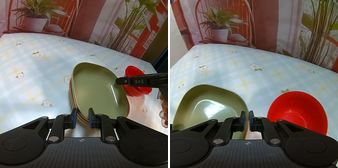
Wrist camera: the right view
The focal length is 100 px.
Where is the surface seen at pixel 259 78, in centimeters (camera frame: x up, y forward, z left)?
(1.6, 28.1, -1.7)

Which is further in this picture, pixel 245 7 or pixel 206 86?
pixel 245 7

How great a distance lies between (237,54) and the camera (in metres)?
0.37

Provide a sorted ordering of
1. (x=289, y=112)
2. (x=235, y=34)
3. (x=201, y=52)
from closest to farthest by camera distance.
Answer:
(x=289, y=112) < (x=201, y=52) < (x=235, y=34)

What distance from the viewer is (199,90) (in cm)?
16.8

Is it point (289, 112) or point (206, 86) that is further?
point (289, 112)

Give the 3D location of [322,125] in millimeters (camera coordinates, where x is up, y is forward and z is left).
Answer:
(-73, 134, -130)

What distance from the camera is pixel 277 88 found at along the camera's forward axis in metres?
0.26

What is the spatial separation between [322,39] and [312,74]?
0.17m

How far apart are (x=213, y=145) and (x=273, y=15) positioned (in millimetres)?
432

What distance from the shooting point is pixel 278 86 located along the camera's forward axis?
260mm

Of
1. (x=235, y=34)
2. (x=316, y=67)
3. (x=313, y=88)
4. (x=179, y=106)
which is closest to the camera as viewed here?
(x=179, y=106)

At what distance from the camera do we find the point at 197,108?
166 mm

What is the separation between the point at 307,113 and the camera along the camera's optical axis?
17.6cm

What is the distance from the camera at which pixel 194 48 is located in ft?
1.54

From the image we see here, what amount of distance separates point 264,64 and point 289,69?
0.280ft

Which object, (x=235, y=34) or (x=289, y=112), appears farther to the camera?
(x=235, y=34)

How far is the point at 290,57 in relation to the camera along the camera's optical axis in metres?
0.36

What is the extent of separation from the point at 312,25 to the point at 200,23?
2.080 ft

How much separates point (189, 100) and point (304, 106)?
0.23m

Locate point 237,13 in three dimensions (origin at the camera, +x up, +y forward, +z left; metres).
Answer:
(0.336, 0.363, 0.072)

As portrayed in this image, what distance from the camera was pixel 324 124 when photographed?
132 mm

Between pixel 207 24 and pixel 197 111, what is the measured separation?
0.55 metres
